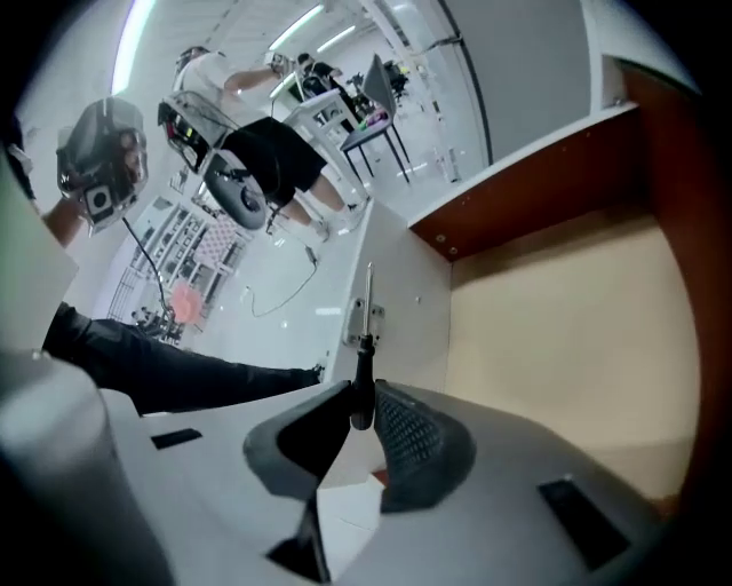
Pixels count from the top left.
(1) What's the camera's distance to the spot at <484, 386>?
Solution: approximately 0.16 m
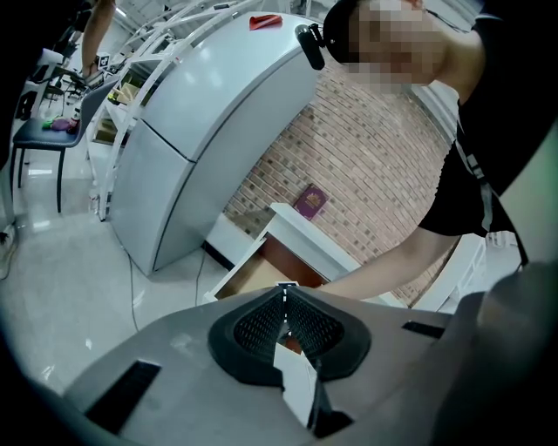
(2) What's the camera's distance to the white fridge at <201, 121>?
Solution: approximately 0.33 m
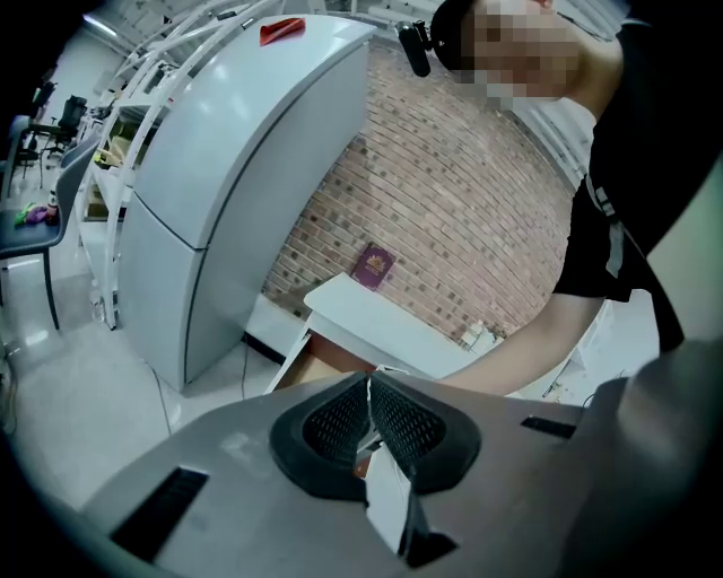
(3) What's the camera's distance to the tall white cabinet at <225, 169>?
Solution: approximately 0.27 m
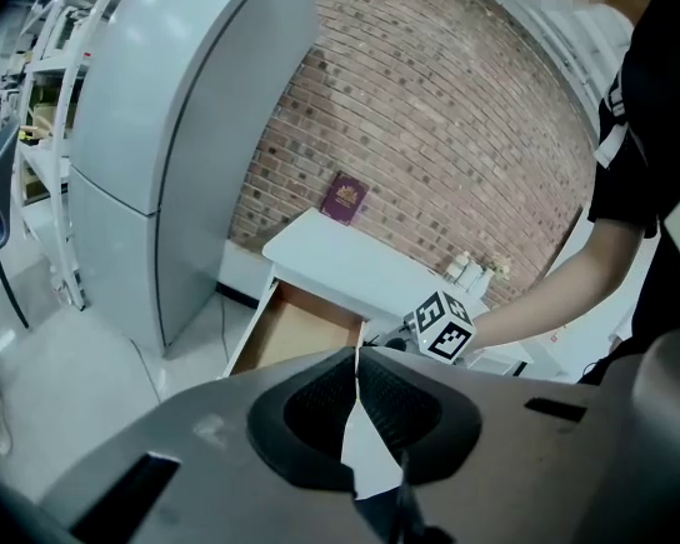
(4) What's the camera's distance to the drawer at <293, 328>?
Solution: approximately 0.57 m
